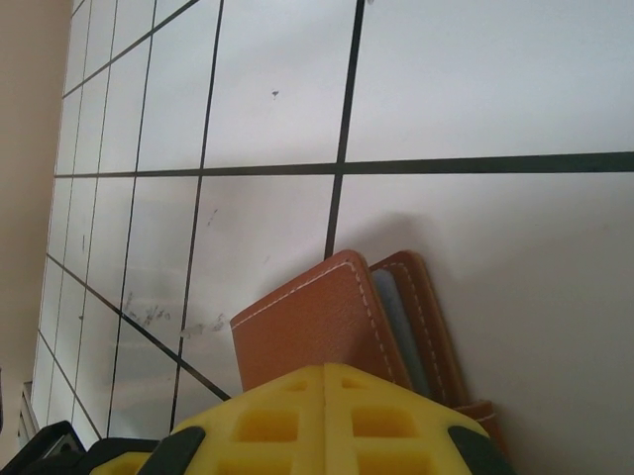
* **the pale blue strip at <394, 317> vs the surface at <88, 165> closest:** The pale blue strip at <394, 317>.
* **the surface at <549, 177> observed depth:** 8 cm.
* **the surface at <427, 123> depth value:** 11 cm.
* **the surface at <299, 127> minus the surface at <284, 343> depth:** 3 cm.
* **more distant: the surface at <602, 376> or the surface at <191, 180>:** The surface at <191, 180>.
